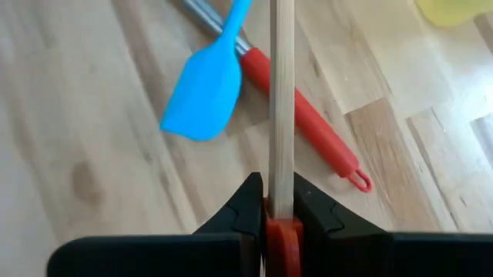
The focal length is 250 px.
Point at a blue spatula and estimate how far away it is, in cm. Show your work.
Position in the image: (206, 93)
Edges: (190, 57), (240, 80)
Span in pixels = sqrt((240 - 190)^2 + (80 - 57)^2) = 55 px
Actual span: about 3.6 cm
Distance from the camera = focal length * actual span / span in pixels = 250 * 3.6 / 55 = 16.4 cm
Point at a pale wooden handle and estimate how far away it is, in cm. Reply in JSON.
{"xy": [281, 108], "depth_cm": 8.8}
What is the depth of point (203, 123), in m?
0.15
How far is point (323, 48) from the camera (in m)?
0.20
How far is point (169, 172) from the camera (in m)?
0.18
